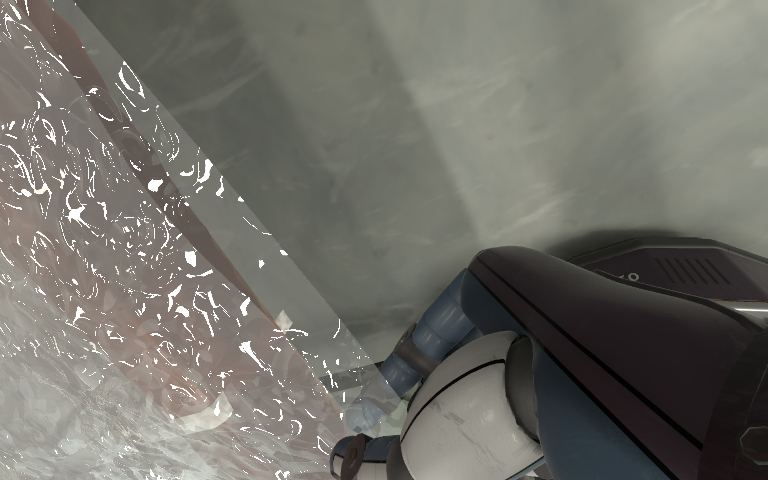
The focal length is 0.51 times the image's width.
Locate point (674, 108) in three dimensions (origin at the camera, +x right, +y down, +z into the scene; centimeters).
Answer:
(44.6, -20.2, 62.0)

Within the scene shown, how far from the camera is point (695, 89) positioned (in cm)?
60.3

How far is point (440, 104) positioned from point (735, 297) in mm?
496

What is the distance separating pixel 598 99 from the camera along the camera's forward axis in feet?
2.09

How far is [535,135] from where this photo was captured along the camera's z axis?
2.232 feet

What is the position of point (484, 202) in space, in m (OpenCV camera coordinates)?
(0.188, -0.070, 0.754)

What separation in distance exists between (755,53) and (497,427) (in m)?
0.77

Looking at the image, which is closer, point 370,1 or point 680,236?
point 370,1

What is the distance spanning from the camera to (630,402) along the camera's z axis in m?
0.05

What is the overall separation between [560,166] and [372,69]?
1.188 feet

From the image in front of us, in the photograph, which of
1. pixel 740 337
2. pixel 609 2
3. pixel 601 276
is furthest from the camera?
pixel 609 2

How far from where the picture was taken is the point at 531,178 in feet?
2.35

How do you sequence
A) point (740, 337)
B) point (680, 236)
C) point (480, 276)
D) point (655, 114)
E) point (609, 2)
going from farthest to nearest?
point (680, 236)
point (655, 114)
point (609, 2)
point (480, 276)
point (740, 337)

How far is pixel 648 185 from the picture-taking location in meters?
0.68

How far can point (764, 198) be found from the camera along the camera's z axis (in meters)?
0.65

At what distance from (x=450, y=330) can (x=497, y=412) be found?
0.174 ft

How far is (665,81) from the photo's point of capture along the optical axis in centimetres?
60.6

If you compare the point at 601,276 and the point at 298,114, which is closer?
the point at 601,276

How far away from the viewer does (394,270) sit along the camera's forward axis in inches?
34.17

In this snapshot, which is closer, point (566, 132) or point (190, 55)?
point (566, 132)

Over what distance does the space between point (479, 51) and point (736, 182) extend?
1.523 feet

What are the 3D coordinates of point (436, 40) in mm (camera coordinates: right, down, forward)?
(84, -318, 645)

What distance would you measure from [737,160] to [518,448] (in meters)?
0.79
